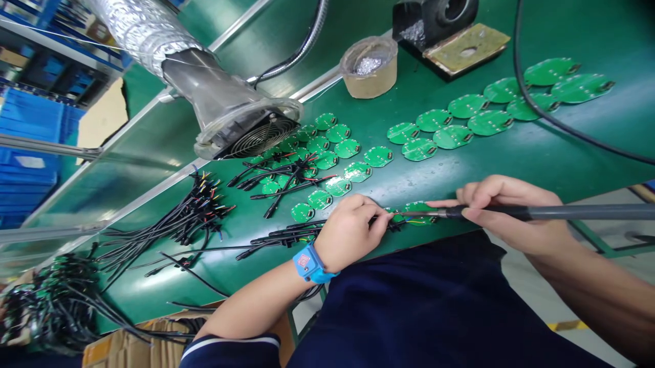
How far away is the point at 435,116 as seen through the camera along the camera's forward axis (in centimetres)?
23.2

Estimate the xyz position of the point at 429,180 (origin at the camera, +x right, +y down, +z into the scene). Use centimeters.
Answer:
(14.0, -1.3, 22.6)

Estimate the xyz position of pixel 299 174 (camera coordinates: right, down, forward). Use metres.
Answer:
(-0.054, -0.030, 0.282)

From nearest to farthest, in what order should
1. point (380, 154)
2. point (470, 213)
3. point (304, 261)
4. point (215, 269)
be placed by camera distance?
point (470, 213) → point (304, 261) → point (380, 154) → point (215, 269)

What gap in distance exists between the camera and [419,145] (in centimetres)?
23.5

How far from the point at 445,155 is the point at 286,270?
297mm

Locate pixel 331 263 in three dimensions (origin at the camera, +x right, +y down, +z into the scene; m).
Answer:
(0.001, 0.109, 0.174)

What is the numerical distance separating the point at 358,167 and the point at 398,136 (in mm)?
86

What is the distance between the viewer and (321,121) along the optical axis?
11.90 inches

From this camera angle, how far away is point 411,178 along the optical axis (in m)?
0.235

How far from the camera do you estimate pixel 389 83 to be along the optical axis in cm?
25.5

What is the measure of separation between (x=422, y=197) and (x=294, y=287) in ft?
0.736

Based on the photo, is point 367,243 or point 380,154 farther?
point 380,154

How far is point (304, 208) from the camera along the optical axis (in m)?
0.286

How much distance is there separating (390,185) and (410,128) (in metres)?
0.118

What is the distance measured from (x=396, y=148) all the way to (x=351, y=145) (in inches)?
2.83

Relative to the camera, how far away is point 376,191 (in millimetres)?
250

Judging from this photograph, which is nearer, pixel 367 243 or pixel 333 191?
pixel 367 243

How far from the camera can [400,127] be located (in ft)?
0.814

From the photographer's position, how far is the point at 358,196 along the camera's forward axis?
0.690 ft

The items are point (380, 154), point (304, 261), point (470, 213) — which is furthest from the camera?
point (380, 154)

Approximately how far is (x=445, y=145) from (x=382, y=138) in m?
0.087

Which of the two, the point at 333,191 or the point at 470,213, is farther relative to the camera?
the point at 333,191
